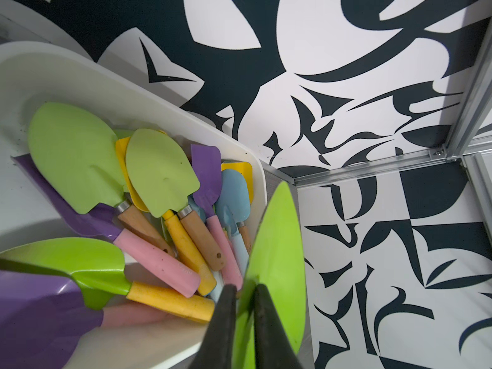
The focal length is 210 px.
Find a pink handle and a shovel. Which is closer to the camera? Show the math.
Pink handle: pixel (165, 267), depth ~ 21.6 cm
Shovel: pixel (88, 260), depth ~ 19.2 cm
Depths: 19.2 < 21.6
Closer: shovel
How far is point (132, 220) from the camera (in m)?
0.219
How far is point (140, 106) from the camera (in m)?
0.230
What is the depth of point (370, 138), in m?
0.515
